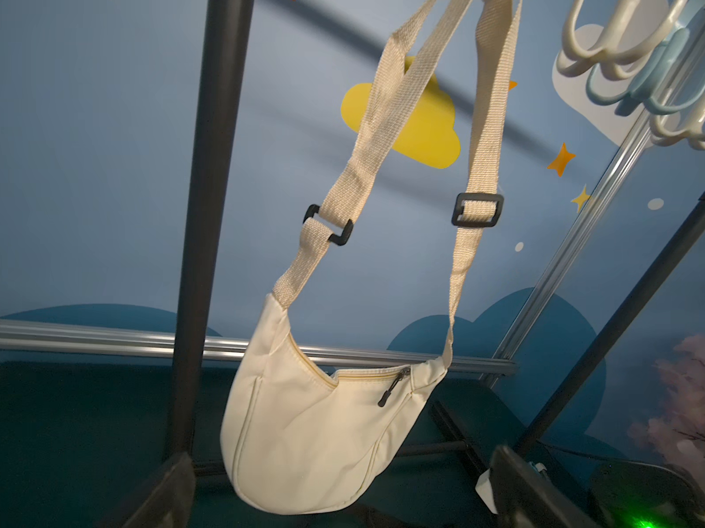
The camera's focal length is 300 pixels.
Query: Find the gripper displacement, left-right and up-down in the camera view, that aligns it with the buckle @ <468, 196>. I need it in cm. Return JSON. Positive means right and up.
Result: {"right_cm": 9.3, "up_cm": 4.4}
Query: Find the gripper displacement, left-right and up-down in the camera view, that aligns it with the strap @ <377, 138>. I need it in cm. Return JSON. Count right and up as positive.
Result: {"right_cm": 2.4, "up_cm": 8.1}
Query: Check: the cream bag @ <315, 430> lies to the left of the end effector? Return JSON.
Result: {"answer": true}
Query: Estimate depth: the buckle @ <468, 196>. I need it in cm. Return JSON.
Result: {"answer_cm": 21.6}
